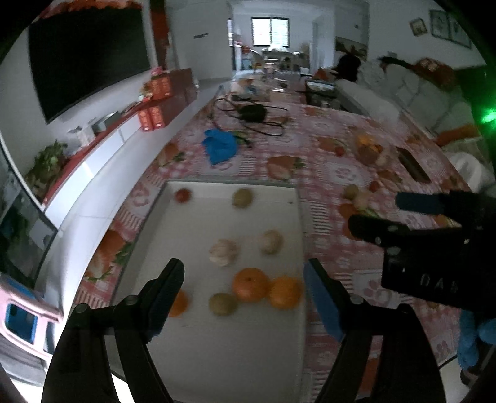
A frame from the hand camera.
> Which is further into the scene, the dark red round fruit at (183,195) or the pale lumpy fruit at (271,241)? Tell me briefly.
It's the dark red round fruit.
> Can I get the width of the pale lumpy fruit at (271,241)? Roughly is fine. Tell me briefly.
3 cm or so.
